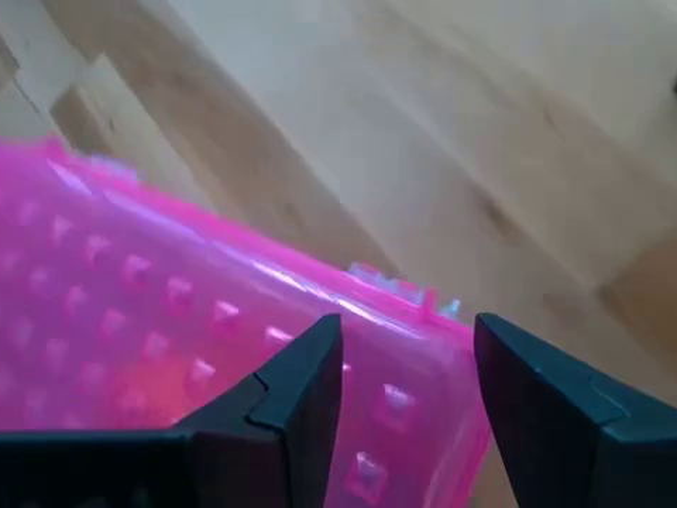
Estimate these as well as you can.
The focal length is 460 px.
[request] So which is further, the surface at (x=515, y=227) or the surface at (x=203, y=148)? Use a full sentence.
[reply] Comparing the surface at (x=203, y=148) and the surface at (x=515, y=227), the more distant object is the surface at (x=203, y=148).
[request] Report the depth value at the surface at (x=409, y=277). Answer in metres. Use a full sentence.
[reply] The surface at (x=409, y=277) sits 0.170 m from the camera.
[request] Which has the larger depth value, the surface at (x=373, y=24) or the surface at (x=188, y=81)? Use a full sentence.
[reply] Of the surface at (x=373, y=24) and the surface at (x=188, y=81), the camera is farther from the surface at (x=188, y=81).
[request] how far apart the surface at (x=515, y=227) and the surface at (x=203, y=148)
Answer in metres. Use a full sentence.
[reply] The distance separating the surface at (x=515, y=227) and the surface at (x=203, y=148) is roughly 0.141 m.
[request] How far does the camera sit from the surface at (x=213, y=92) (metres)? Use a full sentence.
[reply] From the viewpoint of this photo, the surface at (x=213, y=92) is 0.217 m away.
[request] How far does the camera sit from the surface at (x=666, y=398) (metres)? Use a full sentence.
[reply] The surface at (x=666, y=398) is at a depth of 0.135 m.
